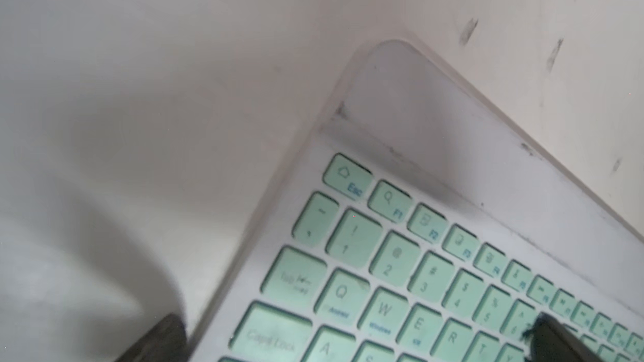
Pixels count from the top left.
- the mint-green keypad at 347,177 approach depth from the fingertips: 2.5 cm
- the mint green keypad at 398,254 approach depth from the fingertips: 2.4 cm
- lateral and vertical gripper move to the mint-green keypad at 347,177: left: 0.3 cm; up: 3.1 cm
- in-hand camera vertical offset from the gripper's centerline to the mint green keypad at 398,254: up: 0.3 cm
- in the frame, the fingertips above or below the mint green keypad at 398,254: below
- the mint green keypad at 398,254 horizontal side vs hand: right
